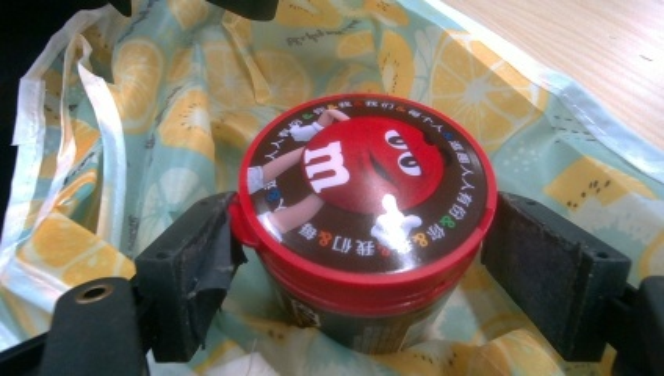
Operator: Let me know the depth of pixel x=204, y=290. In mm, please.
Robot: Its depth is about 70 mm.
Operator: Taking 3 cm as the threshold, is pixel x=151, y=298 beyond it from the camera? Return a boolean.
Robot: True
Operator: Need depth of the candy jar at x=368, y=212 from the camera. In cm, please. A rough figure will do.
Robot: That's 8 cm.
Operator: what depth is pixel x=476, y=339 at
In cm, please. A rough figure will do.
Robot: Roughly 12 cm from the viewpoint.
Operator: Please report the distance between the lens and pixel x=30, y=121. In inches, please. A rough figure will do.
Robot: 5 in from the camera.
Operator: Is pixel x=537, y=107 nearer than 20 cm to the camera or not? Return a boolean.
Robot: True
